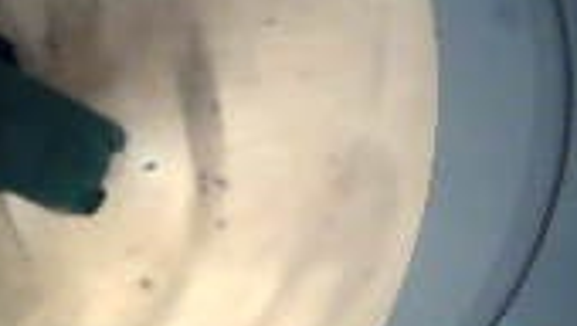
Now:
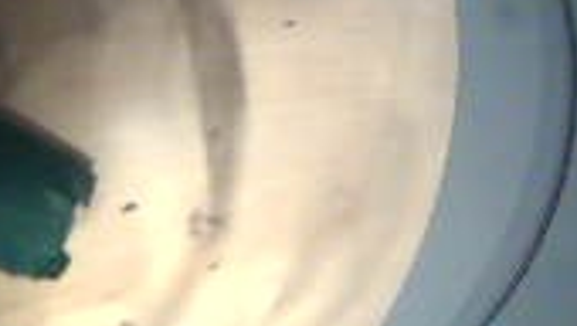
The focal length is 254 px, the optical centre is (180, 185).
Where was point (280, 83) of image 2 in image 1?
[267, 75]
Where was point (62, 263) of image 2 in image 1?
[100, 198]
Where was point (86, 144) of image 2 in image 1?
[123, 116]
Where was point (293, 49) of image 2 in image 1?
[276, 49]
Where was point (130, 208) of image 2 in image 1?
[151, 167]
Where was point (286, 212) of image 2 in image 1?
[280, 181]
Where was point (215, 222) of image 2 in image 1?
[221, 183]
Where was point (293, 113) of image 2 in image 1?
[279, 98]
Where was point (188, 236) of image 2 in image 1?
[199, 193]
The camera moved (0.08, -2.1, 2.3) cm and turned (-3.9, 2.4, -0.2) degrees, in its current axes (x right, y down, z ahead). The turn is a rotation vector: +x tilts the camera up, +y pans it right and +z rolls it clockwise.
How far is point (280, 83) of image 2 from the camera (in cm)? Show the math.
In image 1: (267, 75)
Lens distortion: too large to triangulate
Depth ≈ 7.7 cm
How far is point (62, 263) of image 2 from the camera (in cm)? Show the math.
In image 1: (100, 198)
Lens distortion: too large to triangulate
Depth ≈ 5.6 cm
